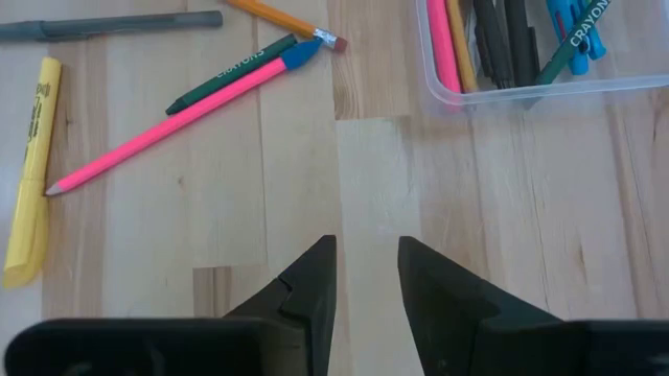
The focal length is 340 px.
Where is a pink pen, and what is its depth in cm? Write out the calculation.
Position in the image: (298, 53)
Opposite edges: (53, 195), (321, 42)
Span in pixels = sqrt((321 - 53)**2 + (195 - 42)**2) = 309 px
True span ~ 18.2 cm
Distance from the camera = focal length * true span / span in pixels = 340 * 18.2 / 309 = 20.0 cm
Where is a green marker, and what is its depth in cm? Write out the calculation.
Position in the image: (268, 53)
Opposite edges: (166, 111), (295, 39)
Span in pixels = sqrt((295 - 166)**2 + (111 - 39)**2) = 148 px
True span ~ 8.7 cm
Distance from the camera = focal length * true span / span in pixels = 340 * 8.7 / 148 = 20.0 cm
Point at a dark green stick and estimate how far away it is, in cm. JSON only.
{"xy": [579, 32], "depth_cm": 18.0}
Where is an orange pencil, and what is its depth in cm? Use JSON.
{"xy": [336, 40], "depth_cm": 20.1}
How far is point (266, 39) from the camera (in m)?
0.208
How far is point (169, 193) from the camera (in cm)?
20.0
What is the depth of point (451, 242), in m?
0.191
